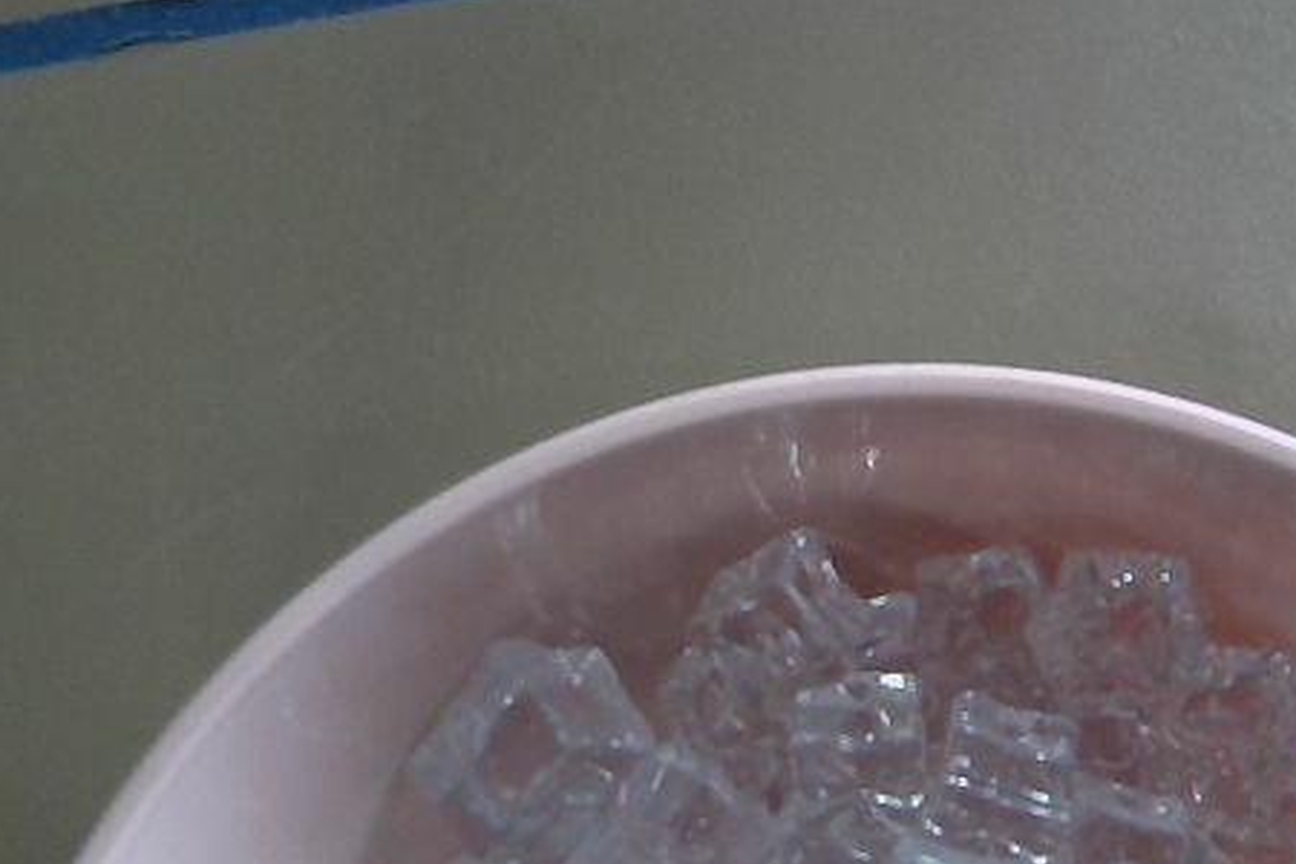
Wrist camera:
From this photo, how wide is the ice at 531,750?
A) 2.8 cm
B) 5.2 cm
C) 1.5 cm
A) 2.8 cm
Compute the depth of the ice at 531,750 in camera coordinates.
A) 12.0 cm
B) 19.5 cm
B) 19.5 cm
